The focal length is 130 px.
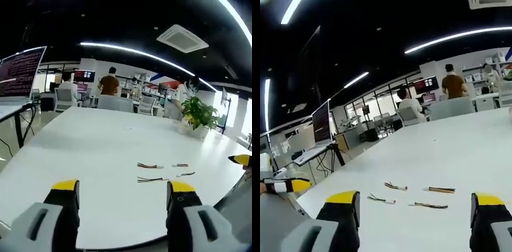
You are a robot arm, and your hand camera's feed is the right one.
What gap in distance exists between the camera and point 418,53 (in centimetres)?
456.6

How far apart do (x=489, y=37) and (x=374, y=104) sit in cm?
577.1

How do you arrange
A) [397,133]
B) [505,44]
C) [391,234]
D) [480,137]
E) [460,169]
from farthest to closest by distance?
[505,44] > [397,133] > [480,137] > [460,169] > [391,234]

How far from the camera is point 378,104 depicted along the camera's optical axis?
5.975 meters

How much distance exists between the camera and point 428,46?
4.158 metres

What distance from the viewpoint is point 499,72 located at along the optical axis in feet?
11.775

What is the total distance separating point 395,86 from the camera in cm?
593.0

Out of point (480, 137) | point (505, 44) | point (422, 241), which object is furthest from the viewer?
point (505, 44)

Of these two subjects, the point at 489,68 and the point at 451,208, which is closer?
the point at 451,208

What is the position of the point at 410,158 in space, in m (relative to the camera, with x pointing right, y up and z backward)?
(0.098, -0.134, -0.539)

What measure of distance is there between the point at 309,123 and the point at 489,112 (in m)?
6.463

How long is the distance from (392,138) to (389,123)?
14.281ft

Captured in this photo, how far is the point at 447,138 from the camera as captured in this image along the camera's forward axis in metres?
0.606

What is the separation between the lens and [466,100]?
3.829 feet

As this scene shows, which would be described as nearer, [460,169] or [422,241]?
[422,241]

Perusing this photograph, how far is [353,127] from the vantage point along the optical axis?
517.5cm

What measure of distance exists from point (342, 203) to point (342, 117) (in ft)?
20.700

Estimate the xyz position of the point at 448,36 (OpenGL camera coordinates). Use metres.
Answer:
(1.806, 2.958, -3.242)

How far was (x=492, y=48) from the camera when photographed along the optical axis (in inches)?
143.54

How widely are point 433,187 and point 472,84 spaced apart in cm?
330.3

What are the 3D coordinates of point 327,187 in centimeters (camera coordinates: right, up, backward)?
(-27.8, -26.3, -51.1)

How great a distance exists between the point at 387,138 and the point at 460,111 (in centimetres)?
79.5

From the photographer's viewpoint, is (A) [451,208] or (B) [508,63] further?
(B) [508,63]
